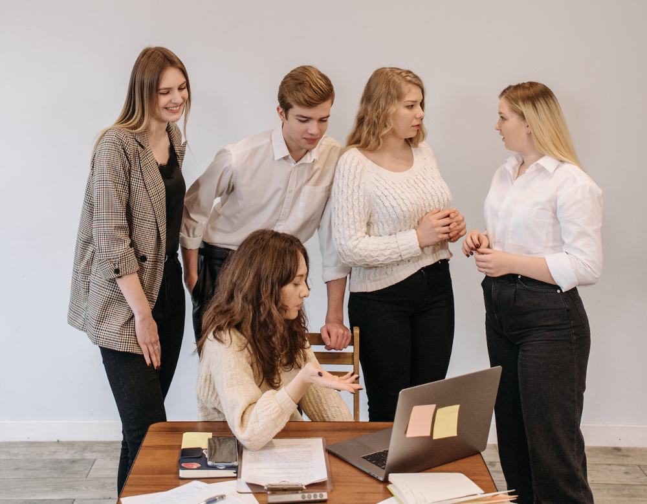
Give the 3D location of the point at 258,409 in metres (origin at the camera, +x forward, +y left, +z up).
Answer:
(1.46, 0.15, -0.37)

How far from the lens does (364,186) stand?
2.11 metres

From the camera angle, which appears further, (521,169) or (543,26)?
(543,26)

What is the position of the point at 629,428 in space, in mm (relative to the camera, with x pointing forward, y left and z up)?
(3080, -1507, -871)

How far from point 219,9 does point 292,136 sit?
0.96m

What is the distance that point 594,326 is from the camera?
2.99m

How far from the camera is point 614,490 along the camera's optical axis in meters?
2.70

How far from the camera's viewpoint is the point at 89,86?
2.81 m

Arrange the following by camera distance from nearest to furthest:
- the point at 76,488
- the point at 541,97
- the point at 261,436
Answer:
the point at 261,436 → the point at 541,97 → the point at 76,488

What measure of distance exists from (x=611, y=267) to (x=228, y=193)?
1.84m

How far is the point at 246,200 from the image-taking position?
2.28m

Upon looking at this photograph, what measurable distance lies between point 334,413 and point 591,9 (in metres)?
2.12

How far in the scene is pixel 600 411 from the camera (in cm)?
309

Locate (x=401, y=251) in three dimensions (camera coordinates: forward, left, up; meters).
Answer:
(2.08, -0.26, 0.00)

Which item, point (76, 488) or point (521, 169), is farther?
point (76, 488)

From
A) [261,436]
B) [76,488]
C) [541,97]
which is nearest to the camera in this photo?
[261,436]

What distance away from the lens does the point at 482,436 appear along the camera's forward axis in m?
1.45

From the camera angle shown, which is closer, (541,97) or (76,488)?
(541,97)

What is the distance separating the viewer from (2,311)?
9.79 feet

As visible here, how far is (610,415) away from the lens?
10.1ft

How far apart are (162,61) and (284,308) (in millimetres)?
851

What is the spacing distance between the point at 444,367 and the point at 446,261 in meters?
0.38

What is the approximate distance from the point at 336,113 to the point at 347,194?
820 millimetres
